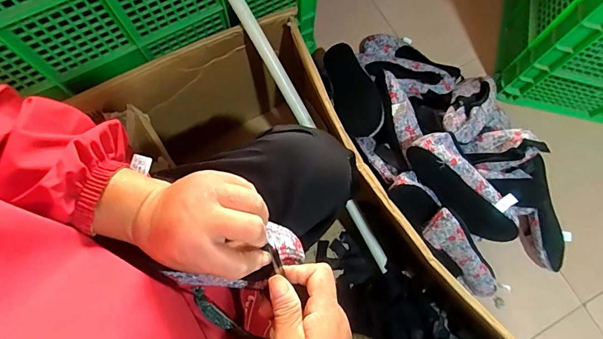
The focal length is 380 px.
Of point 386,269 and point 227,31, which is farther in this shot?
point 386,269

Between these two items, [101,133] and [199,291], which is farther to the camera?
[199,291]

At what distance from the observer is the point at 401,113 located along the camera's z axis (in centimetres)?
70.1

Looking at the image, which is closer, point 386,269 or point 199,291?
point 199,291

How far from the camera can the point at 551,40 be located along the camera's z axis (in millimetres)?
750

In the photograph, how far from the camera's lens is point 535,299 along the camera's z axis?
2.727 ft

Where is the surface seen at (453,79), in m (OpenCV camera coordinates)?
(0.334, -0.199, 0.848)

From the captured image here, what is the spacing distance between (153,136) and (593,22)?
0.779 meters

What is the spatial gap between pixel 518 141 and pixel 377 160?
270 mm

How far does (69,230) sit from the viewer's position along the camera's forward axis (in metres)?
0.306

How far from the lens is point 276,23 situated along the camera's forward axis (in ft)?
2.197

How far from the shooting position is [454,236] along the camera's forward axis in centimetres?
68.2

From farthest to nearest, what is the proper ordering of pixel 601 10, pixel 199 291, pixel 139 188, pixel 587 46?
pixel 587 46
pixel 601 10
pixel 199 291
pixel 139 188

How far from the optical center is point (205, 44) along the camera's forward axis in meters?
0.649

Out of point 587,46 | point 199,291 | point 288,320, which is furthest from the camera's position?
point 587,46

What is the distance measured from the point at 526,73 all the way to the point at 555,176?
268mm

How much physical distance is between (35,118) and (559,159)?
1.071 metres

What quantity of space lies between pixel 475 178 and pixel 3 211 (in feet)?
2.183

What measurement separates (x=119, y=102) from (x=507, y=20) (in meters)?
0.958

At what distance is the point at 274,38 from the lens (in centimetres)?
70.7

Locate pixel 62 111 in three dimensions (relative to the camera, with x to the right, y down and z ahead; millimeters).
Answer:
(-226, -55, 365)

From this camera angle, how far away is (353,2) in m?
1.119

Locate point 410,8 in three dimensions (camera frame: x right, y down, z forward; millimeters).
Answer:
(310, -461, 1097)
